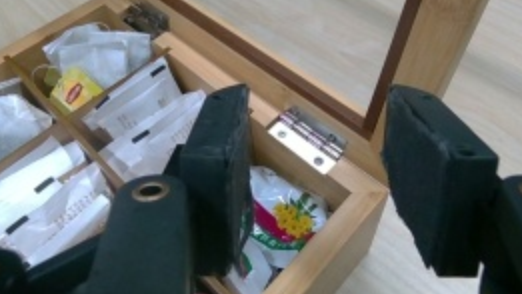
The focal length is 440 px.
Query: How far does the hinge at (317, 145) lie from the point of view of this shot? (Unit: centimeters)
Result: 21.3 centimeters
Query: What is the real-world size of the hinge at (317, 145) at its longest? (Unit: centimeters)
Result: 3.8 centimeters
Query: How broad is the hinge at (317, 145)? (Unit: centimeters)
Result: 1.9 centimeters
